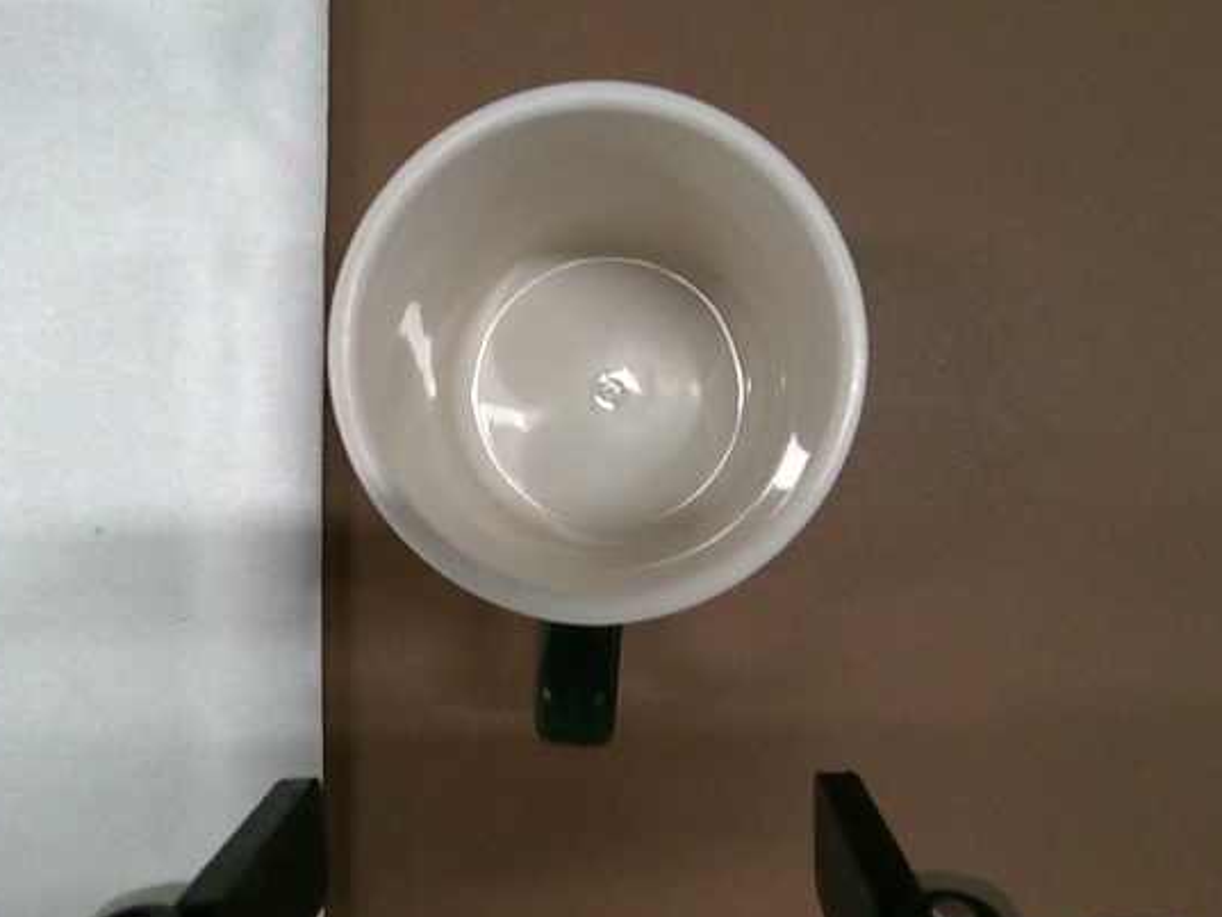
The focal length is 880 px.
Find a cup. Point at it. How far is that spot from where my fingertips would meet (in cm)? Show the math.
Where the fingertips would meet: pixel (570, 792), depth ≈ 16.4 cm
Cup: pixel (601, 319), depth ≈ 23.7 cm
Forward = object depth - fingertip depth = 23.7 - 16.4 = 7.3 cm
Right of the fingertips ≈ 0.4 cm
Down from the fingertips ≈ -10.1 cm
Total distance = √(forward² + right² + down²) = √(7.3² + 0.4² + (-10.1)²) = 12.5 cm
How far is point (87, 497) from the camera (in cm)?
24.1
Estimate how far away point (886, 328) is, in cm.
23.9
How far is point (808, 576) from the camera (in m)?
0.240
